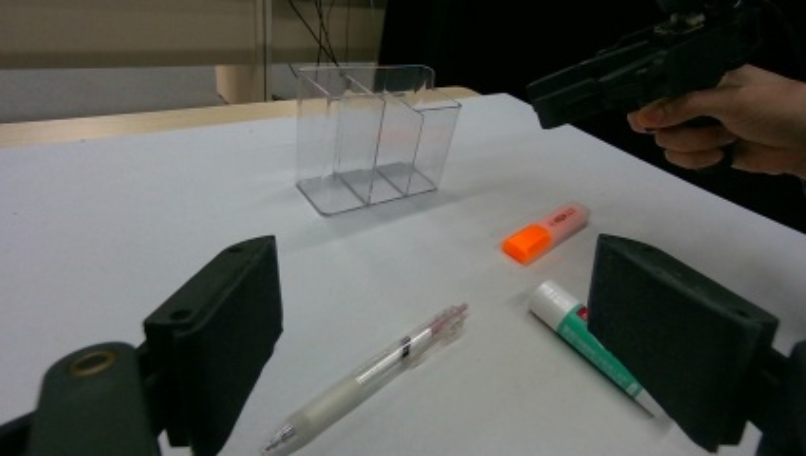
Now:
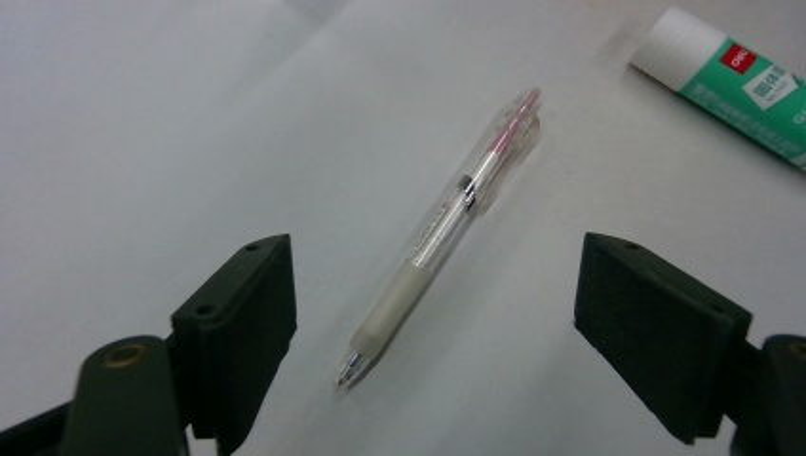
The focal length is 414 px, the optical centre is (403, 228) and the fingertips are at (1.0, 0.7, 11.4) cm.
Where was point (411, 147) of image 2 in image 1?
[375, 312]
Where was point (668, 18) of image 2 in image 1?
[546, 283]
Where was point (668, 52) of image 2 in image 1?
[547, 302]
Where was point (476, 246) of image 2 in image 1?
[401, 388]
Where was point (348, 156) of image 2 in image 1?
[332, 306]
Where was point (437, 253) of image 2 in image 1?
[373, 378]
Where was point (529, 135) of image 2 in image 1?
[455, 329]
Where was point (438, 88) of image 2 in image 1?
[403, 286]
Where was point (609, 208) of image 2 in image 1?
[503, 389]
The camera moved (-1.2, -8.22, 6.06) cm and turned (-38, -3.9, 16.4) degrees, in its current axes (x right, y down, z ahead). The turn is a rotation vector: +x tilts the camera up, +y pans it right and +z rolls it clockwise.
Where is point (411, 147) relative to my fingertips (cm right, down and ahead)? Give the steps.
In image 1: (375, 312)
Lens distortion: small
Corrected for the turn = (375, 312) rotated by (38, 3.9, -16.4) degrees = (387, 26)
Shift in y = 26 − 147 = -121 px
Pixels from centre = 26 − 228 = -202 px
Depth = (focal length × move down − pixels from centre × move ahead) / shift = (414 × (-8.22) − (-202) × 6.06) / (-121) = (-3403.08 − (-1224.12)) / (-121) = -2178.96 / (-121) = 18.0 cm
Right of the camera = (x − centre x) × depth / focal length = (411 − 403) × 18.0 / 414 = 0.3 cm
Down from the camera = (y − centre y) × depth / focal length = (147 − 228) × 18.0 / 414 = -3.5 cm
From the fingertips = (right, down, depth) − fingertips = (0.3, -3.5, 18.0) − (1.0, 0.7, 11.4) = (-0.7, -4.2, 6.6) cm
Between the fingers? no
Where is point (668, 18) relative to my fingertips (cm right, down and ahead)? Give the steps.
In image 1: (546, 283)
Lens distortion: small
Corrected for the turn = (546, 283) rotated by (38, 3.9, -16.4) degrees = (576, -77)
Shift in y = -77 − 18 = -95 px
Pixels from centre = -77 − 228 = -305 px
Depth = (focal length × move down − pixels from centre × move ahead) / shift = (414 × (-8.22) − (-305) × 6.06) / (-95) = (-3403.08 − (-1848.3)) / (-95) = -1554.78 / (-95) = 16.4 cm
Right of the camera ≈ 10.7 cm
Down from the camera ≈ -8.5 cm
From the fingertips = (right, down, depth) − fingertips = (10.7, -8.5, 16.4) − (1.0, 0.7, 11.4) = (9.7, -9.2, 5.0) cm
Between the fingers? no
